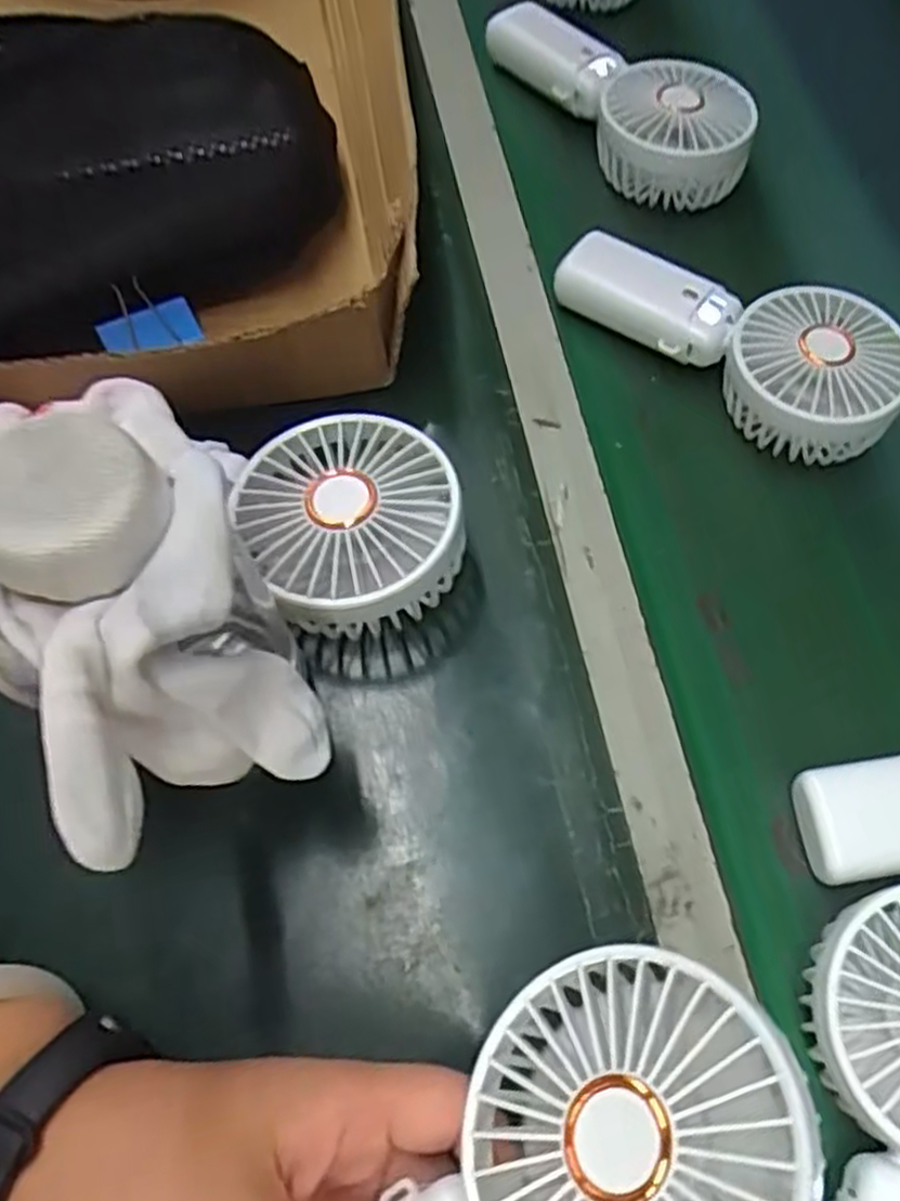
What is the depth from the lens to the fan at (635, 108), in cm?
49.6
